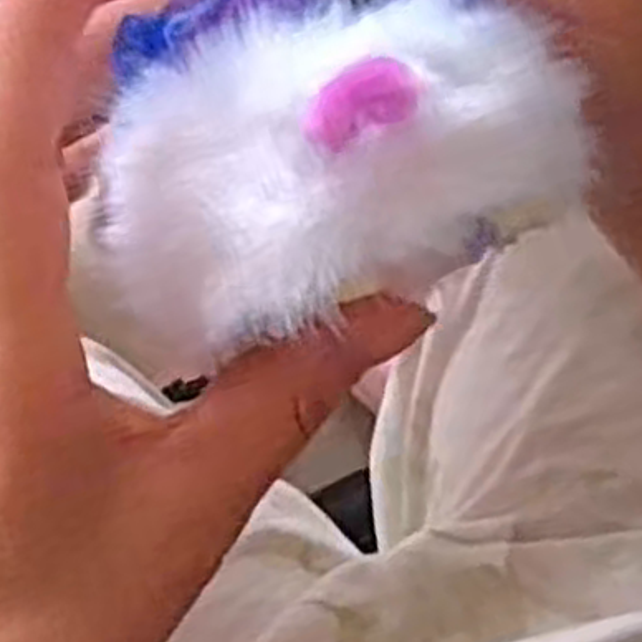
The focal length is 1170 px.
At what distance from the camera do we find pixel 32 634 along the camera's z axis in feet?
0.67

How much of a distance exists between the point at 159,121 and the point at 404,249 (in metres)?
0.05

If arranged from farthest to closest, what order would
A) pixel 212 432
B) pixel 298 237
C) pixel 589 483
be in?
1. pixel 589 483
2. pixel 212 432
3. pixel 298 237

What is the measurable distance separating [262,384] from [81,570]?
44 mm

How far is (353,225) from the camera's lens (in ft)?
0.59

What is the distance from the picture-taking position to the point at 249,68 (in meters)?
0.18

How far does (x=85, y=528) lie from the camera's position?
0.667ft

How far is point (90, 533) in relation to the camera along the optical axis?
204mm

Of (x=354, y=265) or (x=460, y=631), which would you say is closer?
(x=354, y=265)

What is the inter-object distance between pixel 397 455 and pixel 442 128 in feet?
1.29

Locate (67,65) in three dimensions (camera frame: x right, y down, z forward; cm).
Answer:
(-4.0, -4.0, 18.1)

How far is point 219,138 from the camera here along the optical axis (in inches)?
7.28

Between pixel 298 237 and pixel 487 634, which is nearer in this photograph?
pixel 298 237

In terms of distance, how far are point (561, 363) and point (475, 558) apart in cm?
8.6

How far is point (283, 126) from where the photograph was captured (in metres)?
0.18

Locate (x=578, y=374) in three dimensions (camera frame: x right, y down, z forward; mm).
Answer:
(102, 21, 472)

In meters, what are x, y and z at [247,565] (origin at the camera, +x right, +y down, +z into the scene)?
(-0.031, 0.101, 0.507)

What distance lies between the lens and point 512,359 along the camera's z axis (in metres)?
0.51

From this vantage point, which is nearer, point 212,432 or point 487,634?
point 212,432

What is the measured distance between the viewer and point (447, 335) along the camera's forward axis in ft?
1.74

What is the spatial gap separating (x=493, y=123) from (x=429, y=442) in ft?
1.20

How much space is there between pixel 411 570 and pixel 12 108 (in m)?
0.35

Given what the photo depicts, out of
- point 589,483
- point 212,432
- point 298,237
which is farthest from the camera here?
point 589,483
